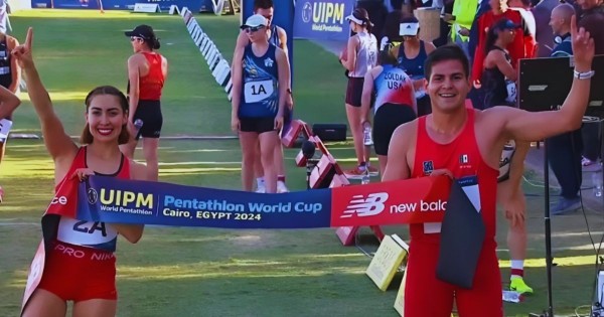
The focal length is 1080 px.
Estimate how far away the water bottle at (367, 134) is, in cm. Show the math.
Endpoints: (367, 122), (368, 145)
Physical span ≈ 30.9 cm
Apparent span = √((368 − 367)² + (145 − 122)²) = 23 px
Distance from the camera = focal length × physical span / apparent span = 1080 × 30.9 / 23 = 1451.0 cm
